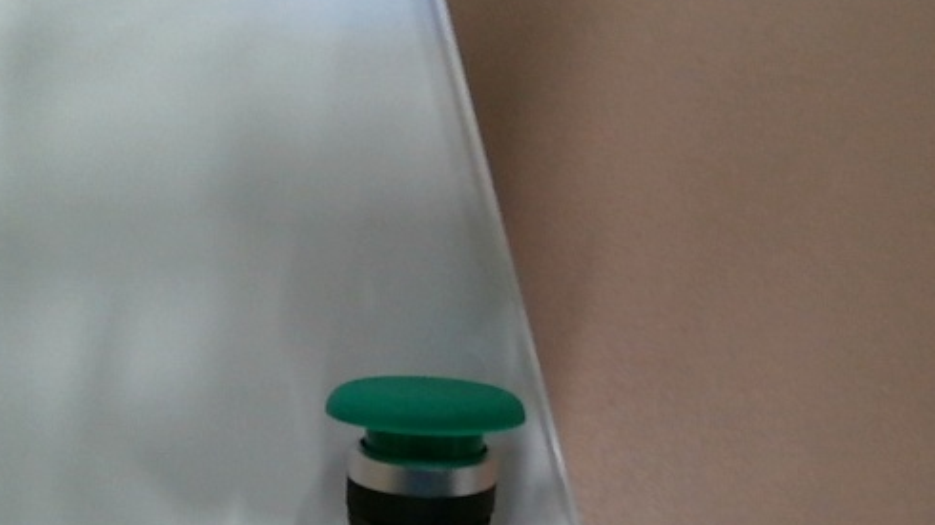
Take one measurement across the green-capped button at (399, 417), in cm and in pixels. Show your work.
Physical size ~ 3.6 cm
Endpoints: (328, 413), (516, 426)
Size in pixels = sqrt((516 - 328)**2 + (426 - 413)**2) = 188 px
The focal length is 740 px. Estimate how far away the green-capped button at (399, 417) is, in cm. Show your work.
Distance = focal length * physical size / size in pixels = 740 * 3.6 / 188 = 14.2 cm
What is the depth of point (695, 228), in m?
0.242
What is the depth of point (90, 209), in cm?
18.6
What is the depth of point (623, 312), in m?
0.244
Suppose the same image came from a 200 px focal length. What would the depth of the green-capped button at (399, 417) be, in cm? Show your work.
Distance = focal length * physical size / size in pixels = 200 * 3.6 / 188 = 3.8 cm
